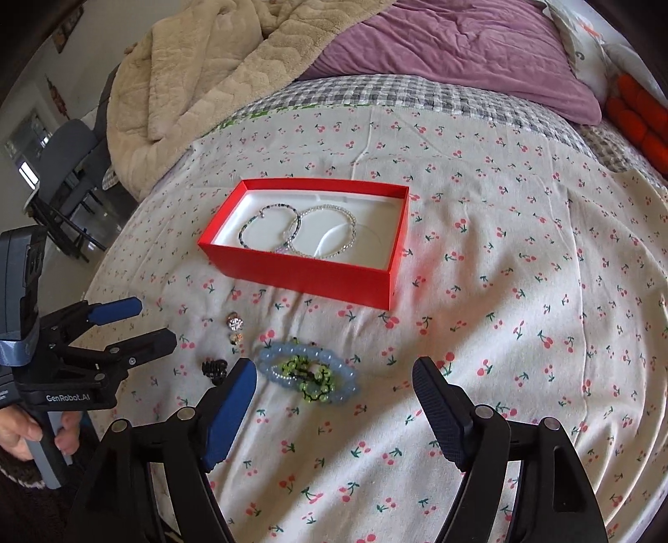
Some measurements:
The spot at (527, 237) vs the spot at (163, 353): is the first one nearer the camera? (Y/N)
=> N.
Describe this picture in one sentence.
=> A red box with a white inside holds two bracelets on a bed with a cherry-patterned sheet, with more jewelry lying in front of it and black grippers reaching in from the edges.
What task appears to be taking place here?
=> Someone seems to be using hand-held grippers to put jewelry into a box or take it out.
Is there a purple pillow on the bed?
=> Yes, there is.
